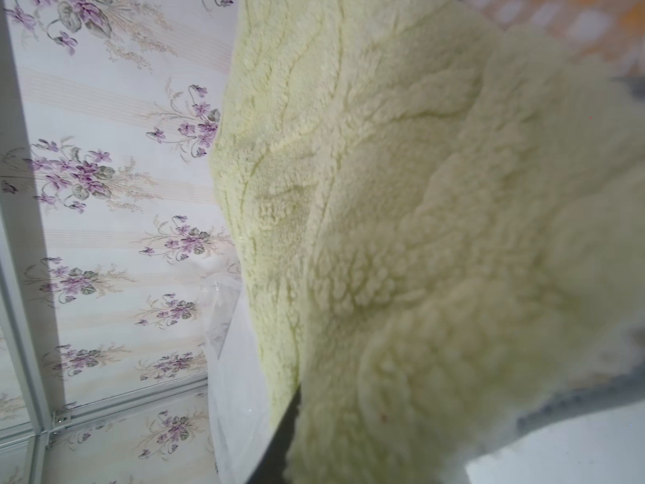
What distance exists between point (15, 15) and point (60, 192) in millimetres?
217

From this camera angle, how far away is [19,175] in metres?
0.41

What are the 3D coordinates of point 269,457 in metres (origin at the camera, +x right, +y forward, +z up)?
(-0.012, 0.064, -0.047)

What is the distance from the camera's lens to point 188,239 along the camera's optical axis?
597 mm

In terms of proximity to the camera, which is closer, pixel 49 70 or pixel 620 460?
pixel 620 460

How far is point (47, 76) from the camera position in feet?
1.20

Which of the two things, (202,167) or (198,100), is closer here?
(198,100)

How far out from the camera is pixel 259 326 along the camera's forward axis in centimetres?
13.5

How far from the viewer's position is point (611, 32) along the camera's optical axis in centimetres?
10.9

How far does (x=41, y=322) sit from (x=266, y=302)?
2.243 ft

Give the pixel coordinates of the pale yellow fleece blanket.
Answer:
[409,210]

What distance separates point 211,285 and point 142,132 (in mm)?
368

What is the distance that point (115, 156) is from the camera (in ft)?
1.47

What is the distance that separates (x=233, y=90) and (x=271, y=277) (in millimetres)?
172

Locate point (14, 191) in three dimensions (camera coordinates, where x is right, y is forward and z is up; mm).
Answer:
(-449, 424, 69)

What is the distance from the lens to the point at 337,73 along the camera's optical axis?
131mm

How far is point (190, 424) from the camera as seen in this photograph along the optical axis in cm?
84.7

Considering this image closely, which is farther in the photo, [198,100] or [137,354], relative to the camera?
[137,354]
